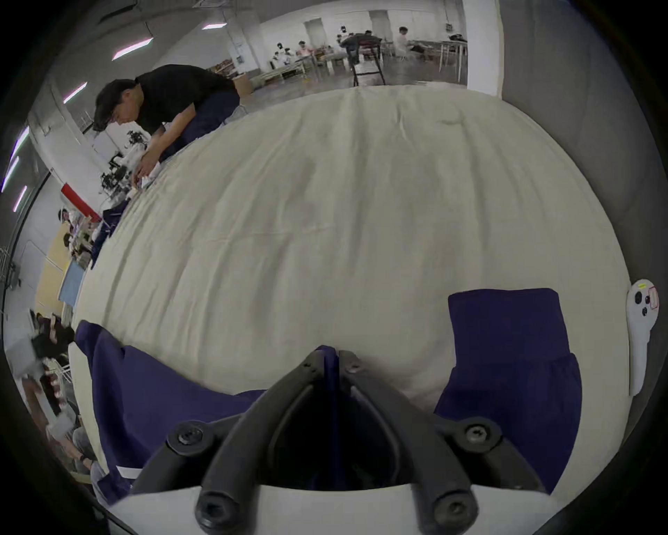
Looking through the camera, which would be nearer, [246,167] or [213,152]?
[246,167]

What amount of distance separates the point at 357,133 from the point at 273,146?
0.124 metres

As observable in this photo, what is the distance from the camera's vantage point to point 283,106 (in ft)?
1.204

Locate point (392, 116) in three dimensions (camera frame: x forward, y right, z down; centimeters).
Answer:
(21.0, 7.9, -20.6)

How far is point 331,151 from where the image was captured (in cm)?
19.3

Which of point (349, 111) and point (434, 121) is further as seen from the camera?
point (349, 111)

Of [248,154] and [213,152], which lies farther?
[213,152]

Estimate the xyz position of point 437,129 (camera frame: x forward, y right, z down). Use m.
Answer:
(0.176, 0.122, -0.163)

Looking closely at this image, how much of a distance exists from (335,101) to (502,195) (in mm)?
332

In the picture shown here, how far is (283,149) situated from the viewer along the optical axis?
22.7 centimetres

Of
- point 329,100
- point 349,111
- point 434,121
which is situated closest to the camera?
point 434,121

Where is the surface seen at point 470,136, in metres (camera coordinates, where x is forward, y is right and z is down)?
(0.160, 0.159, -0.152)

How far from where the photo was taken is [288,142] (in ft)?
0.770

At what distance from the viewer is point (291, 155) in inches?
8.34

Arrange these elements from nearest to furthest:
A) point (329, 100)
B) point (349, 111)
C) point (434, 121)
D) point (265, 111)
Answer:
point (434, 121) → point (349, 111) → point (329, 100) → point (265, 111)

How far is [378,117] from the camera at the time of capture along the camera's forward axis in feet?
0.703

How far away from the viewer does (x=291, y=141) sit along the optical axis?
23.3 centimetres

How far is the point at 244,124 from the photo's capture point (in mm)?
380

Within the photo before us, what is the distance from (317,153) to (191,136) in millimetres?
947

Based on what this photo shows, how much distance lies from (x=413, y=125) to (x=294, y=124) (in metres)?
0.191

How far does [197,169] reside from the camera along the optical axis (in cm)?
31.0

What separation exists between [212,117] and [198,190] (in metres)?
0.952

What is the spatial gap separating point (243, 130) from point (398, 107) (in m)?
0.329
